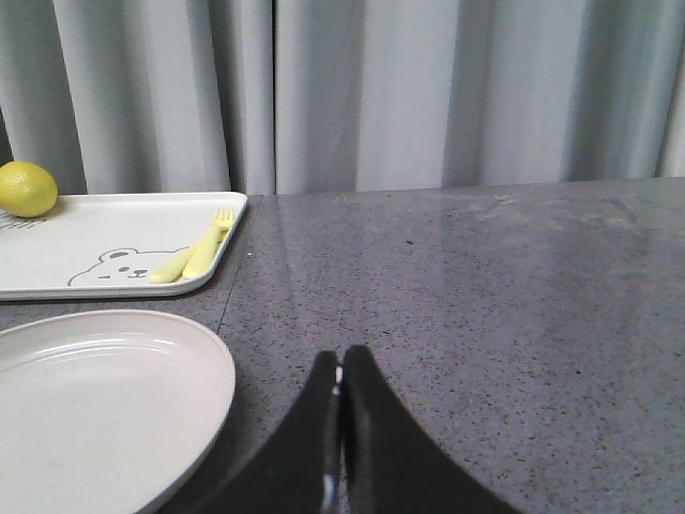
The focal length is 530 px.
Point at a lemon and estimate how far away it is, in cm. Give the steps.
Location: (27, 189)
Endpoints: (29, 162), (29, 217)
Apparent size = 217 - 162 = 55 px
Physical size ≈ 6.5 cm
Depth = focal length × physical size / apparent size = 530 × 6.5 / 55 = 62.6 cm
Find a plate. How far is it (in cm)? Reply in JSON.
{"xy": [95, 403], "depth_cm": 32.0}
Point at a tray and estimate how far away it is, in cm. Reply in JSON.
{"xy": [75, 251], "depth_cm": 53.7}
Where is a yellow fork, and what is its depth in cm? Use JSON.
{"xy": [206, 253], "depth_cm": 49.7}
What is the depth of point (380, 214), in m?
0.63
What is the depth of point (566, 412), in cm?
30.2
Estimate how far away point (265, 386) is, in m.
0.33
